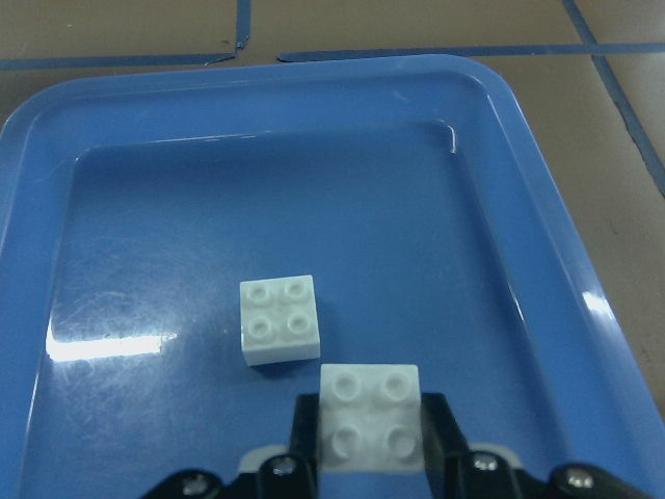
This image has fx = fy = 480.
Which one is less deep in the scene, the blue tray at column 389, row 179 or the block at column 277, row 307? the block
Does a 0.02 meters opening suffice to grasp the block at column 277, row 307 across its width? no
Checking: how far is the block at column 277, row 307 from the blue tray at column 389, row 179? around 10.4 centimeters
